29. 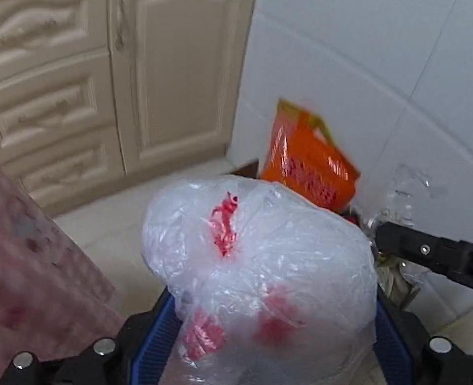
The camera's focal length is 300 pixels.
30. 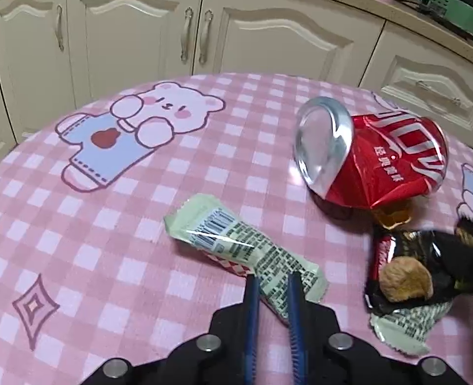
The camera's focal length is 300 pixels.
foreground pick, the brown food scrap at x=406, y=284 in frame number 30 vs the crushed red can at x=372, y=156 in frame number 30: the brown food scrap
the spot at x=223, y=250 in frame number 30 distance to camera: 136 mm
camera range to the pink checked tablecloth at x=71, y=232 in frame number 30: 139 mm
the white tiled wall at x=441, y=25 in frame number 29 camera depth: 379 mm
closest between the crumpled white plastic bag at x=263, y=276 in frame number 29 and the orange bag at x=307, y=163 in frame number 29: the crumpled white plastic bag
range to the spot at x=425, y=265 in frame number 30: 123 mm
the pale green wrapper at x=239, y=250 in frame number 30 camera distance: 136 mm
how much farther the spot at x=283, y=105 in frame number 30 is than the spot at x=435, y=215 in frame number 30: 65 mm
